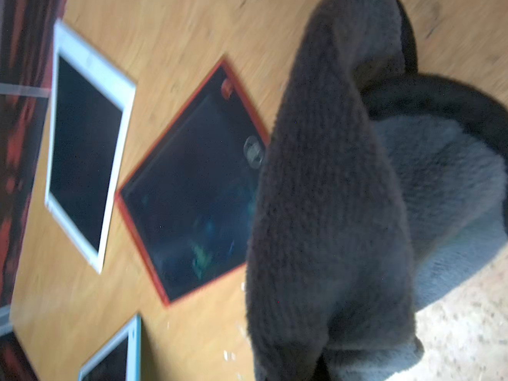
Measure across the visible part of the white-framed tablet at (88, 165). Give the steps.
True size ≈ 26.0 cm
Edge pixels: (84, 255), (95, 50)
Size in the image = √((95 − 84)² + (255 − 50)²) = 205 px
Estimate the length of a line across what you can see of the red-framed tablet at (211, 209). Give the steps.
True size ≈ 14.1 cm
Edge pixels: (167, 128), (241, 265)
Size in the image = √((241 − 167)² + (265 − 128)²) = 156 px
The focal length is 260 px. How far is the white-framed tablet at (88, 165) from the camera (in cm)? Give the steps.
Depth = focal length × true size ÷ size in the image = 260 × 26.0 ÷ 205 = 33.0 cm
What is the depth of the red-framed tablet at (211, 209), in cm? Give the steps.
Depth = focal length × true size ÷ size in the image = 260 × 14.1 ÷ 156 = 23.5 cm
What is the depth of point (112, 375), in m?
0.344
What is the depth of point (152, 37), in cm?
23.9
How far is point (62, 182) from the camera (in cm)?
37.3
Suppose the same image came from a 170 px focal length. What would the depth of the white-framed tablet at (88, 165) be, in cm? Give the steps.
Depth = focal length × true size ÷ size in the image = 170 × 26.0 ÷ 205 = 21.6 cm
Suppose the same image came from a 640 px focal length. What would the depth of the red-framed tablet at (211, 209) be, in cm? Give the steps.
Depth = focal length × true size ÷ size in the image = 640 × 14.1 ÷ 156 = 57.8 cm
